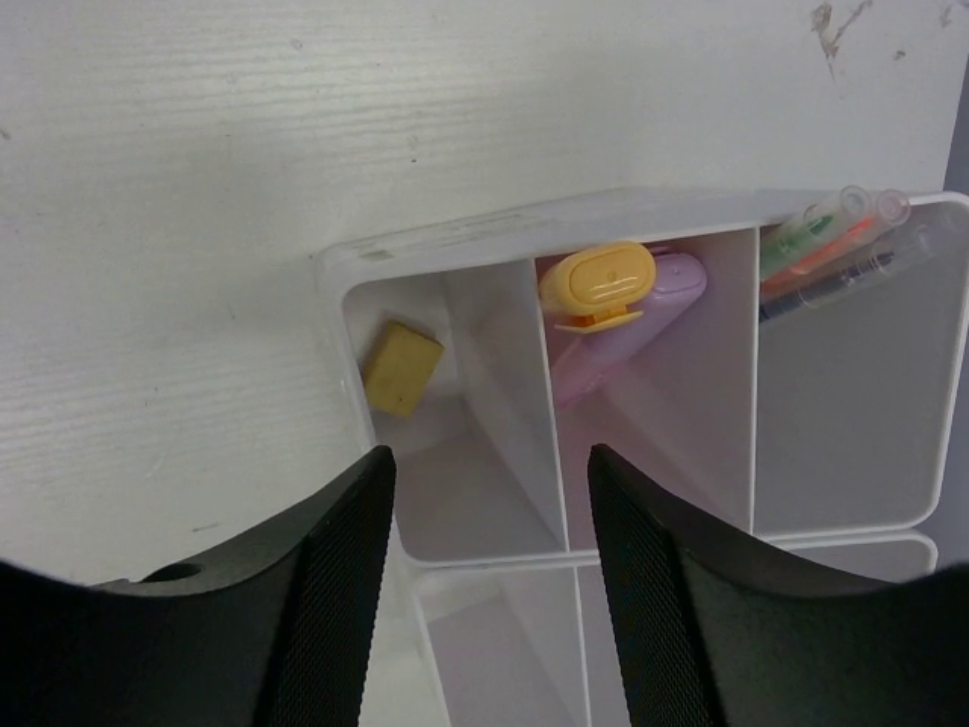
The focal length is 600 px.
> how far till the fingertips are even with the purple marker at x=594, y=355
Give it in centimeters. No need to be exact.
5 centimeters
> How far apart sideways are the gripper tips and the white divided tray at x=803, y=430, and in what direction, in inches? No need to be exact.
Right: 4 inches
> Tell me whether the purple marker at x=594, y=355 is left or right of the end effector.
Right
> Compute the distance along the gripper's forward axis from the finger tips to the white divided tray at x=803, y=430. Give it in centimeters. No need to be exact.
3 centimeters
